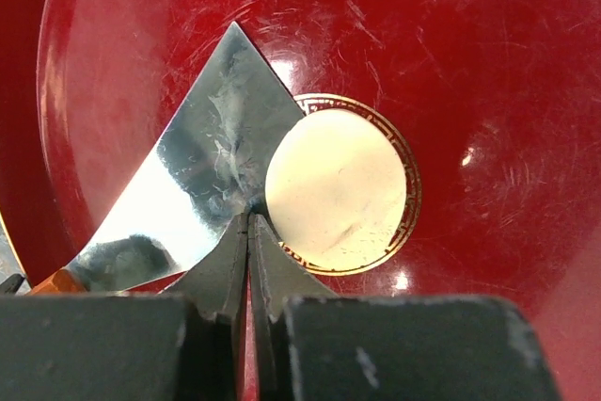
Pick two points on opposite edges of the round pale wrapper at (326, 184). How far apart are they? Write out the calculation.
True size ≈ 4.9 cm
Edges: (273, 158), (400, 222)
Size in pixels = √((400 − 273)² + (222 − 158)²) = 142 px
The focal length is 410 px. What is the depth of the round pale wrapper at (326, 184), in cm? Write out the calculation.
Depth = focal length × true size / size in pixels = 410 × 4.9 / 142 = 14.1 cm
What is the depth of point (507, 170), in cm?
12.4
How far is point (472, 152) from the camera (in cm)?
12.7
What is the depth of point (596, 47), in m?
0.107
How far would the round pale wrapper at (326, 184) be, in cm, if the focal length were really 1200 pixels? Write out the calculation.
Depth = focal length × true size / size in pixels = 1200 × 4.9 / 142 = 41.4 cm
